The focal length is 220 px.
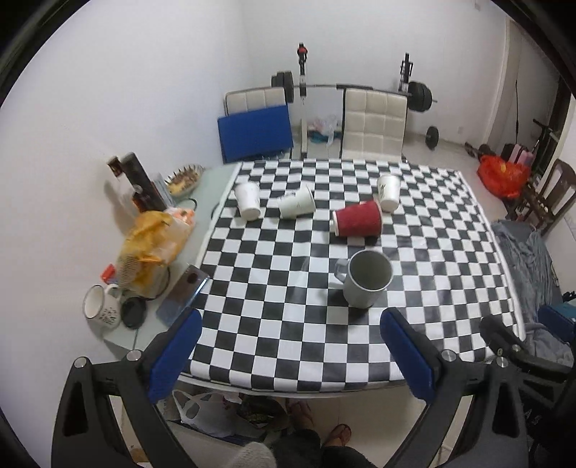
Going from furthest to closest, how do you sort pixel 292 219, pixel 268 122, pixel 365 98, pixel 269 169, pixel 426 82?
1. pixel 426 82
2. pixel 268 122
3. pixel 365 98
4. pixel 269 169
5. pixel 292 219

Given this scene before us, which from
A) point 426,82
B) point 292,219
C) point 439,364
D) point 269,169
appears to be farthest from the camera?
point 426,82

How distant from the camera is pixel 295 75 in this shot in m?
1.751

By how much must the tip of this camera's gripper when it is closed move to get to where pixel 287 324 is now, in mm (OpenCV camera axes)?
(-6, 124, 291)

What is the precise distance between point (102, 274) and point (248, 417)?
83.2cm

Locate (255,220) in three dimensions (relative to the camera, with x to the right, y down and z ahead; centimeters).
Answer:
(-9.5, -6.5, 59.3)

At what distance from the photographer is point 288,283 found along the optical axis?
477mm

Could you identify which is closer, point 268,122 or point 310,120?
point 268,122

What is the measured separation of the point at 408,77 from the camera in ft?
4.639

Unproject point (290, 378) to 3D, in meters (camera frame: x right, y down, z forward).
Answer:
(0.001, 0.248, 0.356)

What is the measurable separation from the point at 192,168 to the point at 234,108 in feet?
2.447

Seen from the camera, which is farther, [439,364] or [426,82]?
[426,82]

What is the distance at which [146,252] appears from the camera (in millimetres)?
367

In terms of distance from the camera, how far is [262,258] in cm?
52.1

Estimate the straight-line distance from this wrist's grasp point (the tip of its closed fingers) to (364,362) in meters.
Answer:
0.331

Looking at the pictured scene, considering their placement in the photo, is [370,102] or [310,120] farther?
[310,120]

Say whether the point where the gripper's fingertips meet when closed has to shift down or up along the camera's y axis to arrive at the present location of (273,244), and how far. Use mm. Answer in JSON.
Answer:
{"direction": "up", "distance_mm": 34}

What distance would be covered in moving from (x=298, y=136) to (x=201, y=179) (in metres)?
1.894

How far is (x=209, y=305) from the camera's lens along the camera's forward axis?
457mm

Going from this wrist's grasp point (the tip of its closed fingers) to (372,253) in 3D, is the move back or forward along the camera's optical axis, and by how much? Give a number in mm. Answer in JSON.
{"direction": "forward", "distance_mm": 258}

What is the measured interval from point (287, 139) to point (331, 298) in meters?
1.143

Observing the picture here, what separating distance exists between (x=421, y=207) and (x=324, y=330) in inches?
18.27

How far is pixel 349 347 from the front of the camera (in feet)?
1.257

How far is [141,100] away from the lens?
20.34 inches

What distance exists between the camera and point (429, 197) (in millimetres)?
603

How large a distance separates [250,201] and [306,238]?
0.568ft

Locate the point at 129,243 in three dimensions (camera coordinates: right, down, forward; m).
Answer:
(-0.313, -0.003, 0.348)
